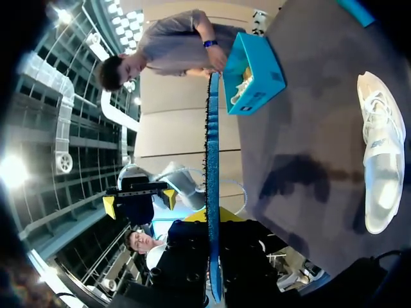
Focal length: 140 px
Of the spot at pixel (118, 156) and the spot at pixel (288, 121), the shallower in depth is the spot at pixel (288, 121).
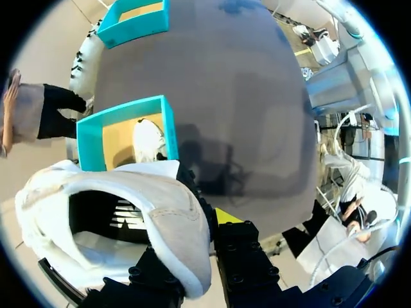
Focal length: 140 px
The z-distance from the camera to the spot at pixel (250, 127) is 0.459m.
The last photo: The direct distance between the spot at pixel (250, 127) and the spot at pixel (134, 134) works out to 0.386m.
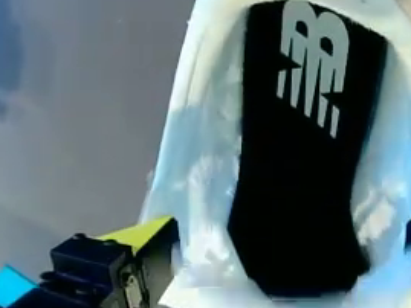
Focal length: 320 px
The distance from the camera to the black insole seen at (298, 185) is 0.146m.
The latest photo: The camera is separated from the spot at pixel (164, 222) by 0.101m.
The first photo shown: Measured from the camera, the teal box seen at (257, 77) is 0.384m away.
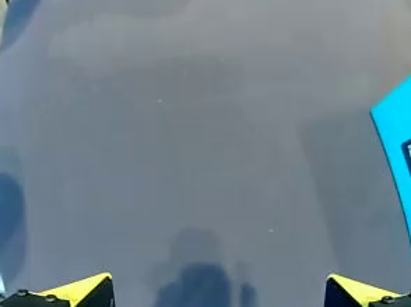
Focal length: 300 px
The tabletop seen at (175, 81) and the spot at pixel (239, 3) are 0.209m apart.
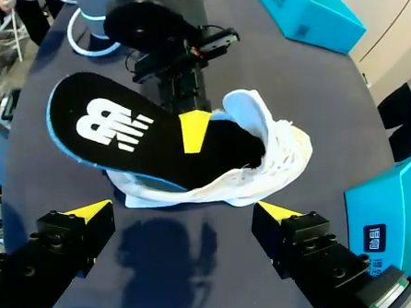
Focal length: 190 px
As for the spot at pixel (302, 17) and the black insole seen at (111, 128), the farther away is the spot at pixel (302, 17).
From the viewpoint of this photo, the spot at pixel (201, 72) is 0.175m away.
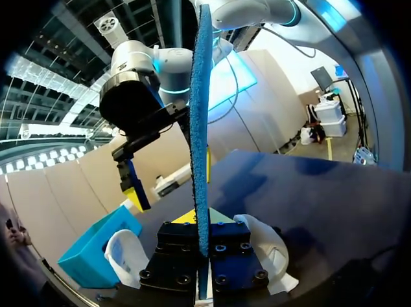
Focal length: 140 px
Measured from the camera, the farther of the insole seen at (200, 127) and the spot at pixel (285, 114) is the spot at pixel (285, 114).
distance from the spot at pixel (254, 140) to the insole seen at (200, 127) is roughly 2.155m
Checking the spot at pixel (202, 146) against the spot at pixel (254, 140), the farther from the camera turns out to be the spot at pixel (254, 140).
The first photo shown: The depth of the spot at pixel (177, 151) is 1.647m.
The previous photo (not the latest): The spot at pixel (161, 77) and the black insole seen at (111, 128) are 0.105m apart.
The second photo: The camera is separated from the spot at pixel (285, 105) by 0.465m.
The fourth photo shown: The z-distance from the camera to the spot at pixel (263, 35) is 0.476m.
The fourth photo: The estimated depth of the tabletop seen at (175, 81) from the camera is 0.444m.
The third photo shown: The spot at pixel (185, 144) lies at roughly 0.116m from the camera.
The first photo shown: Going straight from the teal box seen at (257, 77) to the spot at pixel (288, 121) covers 0.198m.
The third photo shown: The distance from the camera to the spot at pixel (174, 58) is 0.191m.
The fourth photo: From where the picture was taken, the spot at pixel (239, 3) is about 0.498m away.
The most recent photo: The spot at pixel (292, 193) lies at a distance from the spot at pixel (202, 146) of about 0.276m.
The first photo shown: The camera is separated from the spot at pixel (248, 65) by 0.642m.
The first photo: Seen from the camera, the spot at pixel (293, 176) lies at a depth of 0.435m.
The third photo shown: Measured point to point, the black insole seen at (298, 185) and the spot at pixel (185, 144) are 0.061m apart.
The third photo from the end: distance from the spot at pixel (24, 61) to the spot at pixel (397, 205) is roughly 0.701m
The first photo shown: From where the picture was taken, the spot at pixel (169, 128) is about 1.732m away.
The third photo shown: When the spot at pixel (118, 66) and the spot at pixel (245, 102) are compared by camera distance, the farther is the spot at pixel (118, 66).
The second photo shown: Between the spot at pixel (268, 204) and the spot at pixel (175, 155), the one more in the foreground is the spot at pixel (175, 155).
